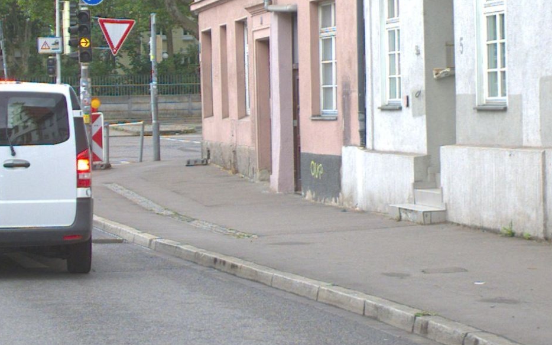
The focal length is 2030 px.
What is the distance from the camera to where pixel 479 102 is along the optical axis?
79.3 ft

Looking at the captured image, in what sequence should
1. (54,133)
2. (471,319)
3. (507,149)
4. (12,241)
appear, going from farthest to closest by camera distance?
(507,149) → (54,133) → (12,241) → (471,319)

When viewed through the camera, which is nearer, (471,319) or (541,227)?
(471,319)

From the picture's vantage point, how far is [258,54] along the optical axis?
38751 millimetres

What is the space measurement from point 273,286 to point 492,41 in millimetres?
6130

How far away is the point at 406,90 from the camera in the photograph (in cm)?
2798

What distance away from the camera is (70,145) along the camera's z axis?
61.7 ft

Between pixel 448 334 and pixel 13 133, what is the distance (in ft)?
20.8

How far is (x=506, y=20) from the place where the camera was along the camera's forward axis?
23475mm

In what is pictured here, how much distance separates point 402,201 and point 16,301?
1086 cm

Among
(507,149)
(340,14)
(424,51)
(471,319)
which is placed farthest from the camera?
(340,14)

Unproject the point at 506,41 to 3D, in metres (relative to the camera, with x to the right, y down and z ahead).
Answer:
(2.68, -1.50, 23.46)

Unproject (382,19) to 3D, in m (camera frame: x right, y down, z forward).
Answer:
(1.50, -2.15, 28.61)

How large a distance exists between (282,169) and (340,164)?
208 inches

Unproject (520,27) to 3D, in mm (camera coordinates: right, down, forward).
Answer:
(2767, -1633, 22922)

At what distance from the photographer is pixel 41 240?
18719 mm

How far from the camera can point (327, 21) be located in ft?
104

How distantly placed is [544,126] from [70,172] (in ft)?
18.1

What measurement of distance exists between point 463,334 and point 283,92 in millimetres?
22985

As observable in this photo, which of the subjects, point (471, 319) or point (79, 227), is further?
point (79, 227)

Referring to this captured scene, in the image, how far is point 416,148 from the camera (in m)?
27.1

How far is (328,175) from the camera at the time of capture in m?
31.8
